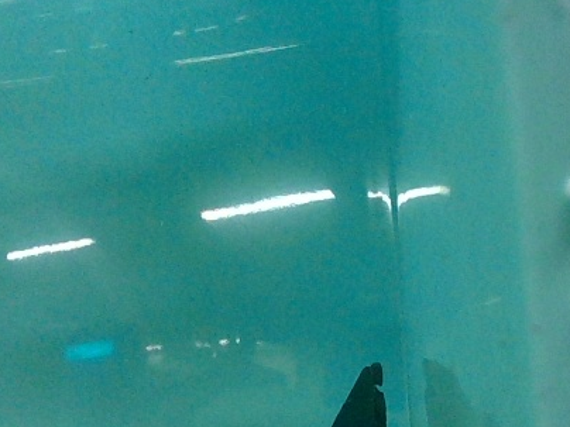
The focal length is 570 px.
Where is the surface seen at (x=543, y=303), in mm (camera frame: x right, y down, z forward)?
(23, 8, 47)

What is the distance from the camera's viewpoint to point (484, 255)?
2.46 inches

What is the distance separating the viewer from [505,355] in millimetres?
56

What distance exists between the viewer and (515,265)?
5.2cm

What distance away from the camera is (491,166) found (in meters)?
0.056

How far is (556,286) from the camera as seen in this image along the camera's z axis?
0.154 ft

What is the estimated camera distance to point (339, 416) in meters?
0.085

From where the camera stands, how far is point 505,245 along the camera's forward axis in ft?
0.179

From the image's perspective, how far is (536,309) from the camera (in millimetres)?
48

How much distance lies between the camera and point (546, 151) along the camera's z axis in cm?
4.7

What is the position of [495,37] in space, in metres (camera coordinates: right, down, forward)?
(0.019, -0.016, 0.051)
